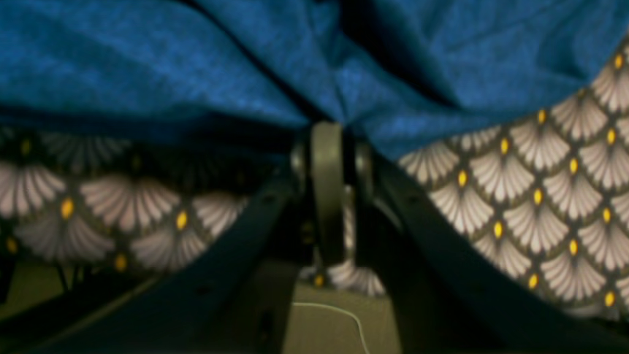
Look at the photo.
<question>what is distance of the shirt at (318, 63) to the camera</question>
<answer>11.5 cm</answer>
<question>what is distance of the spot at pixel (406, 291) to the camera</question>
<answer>7.5 cm</answer>
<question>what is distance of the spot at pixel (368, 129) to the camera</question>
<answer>12.2 cm</answer>
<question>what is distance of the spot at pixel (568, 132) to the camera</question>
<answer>15.2 cm</answer>
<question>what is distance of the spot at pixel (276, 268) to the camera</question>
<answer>7.9 cm</answer>
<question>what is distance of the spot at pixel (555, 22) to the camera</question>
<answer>14.2 cm</answer>
